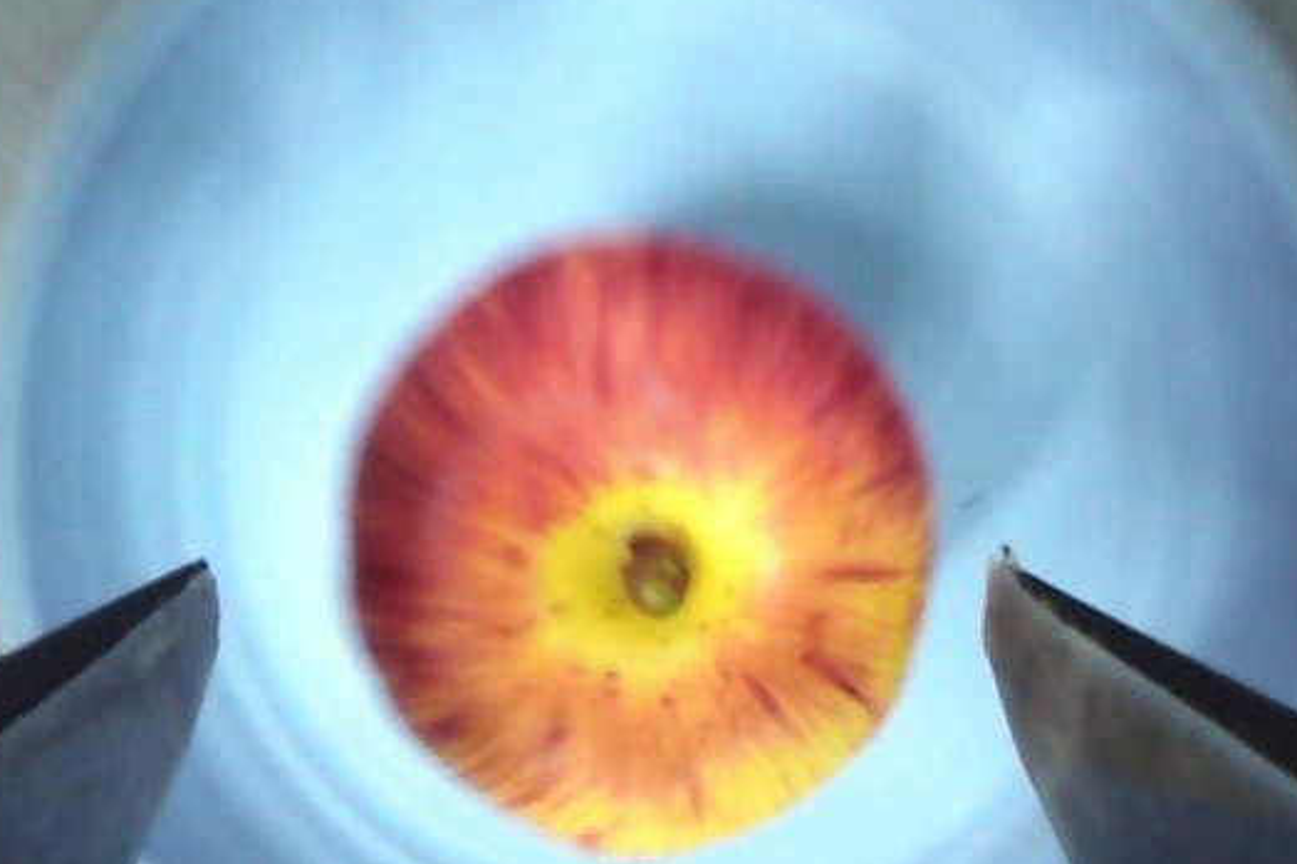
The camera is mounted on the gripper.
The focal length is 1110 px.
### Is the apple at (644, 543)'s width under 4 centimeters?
no

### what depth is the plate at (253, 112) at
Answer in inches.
approximately 7.5 inches

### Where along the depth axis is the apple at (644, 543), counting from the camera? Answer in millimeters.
approximately 117 millimeters

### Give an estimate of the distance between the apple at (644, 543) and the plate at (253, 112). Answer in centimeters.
approximately 11.6 centimeters

